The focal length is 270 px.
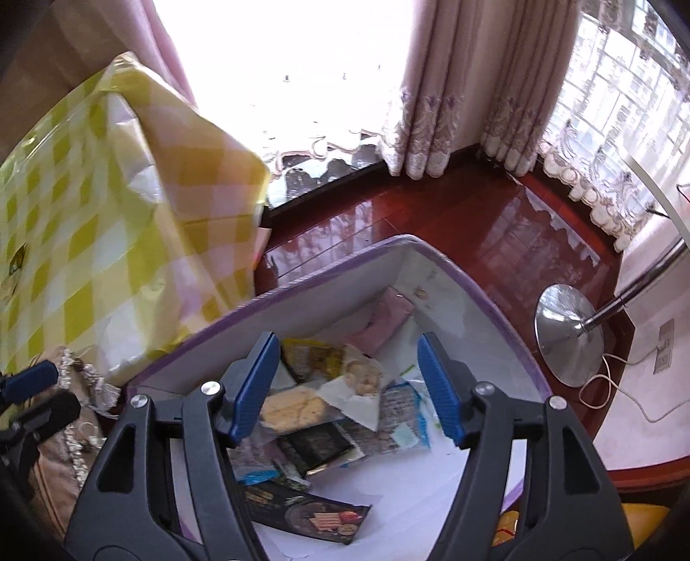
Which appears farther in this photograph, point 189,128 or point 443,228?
point 443,228

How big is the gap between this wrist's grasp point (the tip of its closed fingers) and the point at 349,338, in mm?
167

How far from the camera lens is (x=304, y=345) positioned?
27.8cm

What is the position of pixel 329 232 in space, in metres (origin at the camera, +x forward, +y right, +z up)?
(1.019, -0.070, 0.149)

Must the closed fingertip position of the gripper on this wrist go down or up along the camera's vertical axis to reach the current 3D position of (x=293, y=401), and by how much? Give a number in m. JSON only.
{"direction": "down", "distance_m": 0.080}

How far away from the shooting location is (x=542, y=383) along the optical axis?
166 mm

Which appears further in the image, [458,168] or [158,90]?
[458,168]

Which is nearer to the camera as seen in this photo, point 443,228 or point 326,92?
point 326,92

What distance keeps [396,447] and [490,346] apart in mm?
134

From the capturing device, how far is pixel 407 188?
115.8cm

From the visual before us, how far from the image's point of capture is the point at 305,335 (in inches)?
11.18

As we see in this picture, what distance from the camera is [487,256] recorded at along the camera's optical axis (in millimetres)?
1003

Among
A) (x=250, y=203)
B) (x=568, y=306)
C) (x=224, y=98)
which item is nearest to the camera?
(x=250, y=203)

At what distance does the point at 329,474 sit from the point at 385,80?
3.577ft

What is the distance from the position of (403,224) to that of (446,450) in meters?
0.915

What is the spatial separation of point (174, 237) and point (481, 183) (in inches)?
55.69

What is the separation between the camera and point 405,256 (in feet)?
0.826

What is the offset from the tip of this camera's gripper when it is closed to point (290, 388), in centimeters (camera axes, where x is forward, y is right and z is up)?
(9.9, -5.5, -7.3)

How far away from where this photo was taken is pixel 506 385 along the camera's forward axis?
0.658 feet

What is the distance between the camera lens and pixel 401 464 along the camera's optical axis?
0.221 meters

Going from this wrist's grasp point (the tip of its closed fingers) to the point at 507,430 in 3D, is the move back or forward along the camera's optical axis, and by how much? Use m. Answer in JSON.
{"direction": "back", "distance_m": 0.074}

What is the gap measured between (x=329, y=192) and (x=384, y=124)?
1.244 feet

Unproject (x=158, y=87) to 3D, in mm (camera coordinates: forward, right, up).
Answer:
(201, -231, 224)

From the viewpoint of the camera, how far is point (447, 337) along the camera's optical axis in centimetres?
26.7

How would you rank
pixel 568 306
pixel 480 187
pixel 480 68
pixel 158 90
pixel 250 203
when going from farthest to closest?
pixel 480 187
pixel 568 306
pixel 480 68
pixel 250 203
pixel 158 90

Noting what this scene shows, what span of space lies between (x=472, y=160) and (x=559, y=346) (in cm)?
108.6

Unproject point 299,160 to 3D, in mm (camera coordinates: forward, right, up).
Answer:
(1041, -203, 465)
